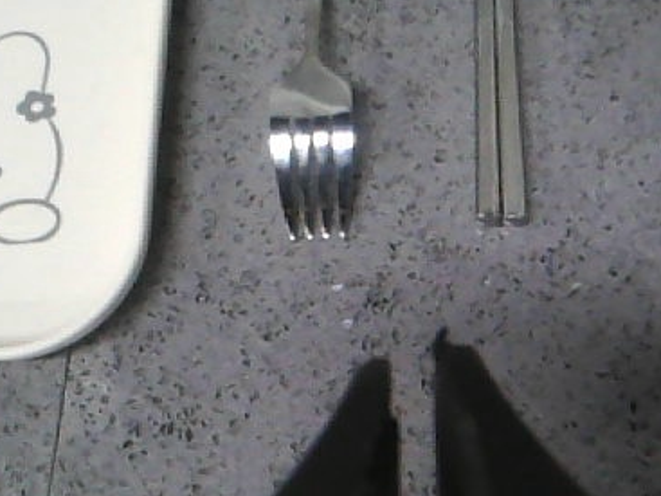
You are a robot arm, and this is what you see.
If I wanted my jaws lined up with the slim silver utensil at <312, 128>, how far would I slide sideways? 1.2 inches to the left
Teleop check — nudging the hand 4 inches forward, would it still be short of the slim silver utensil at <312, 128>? yes
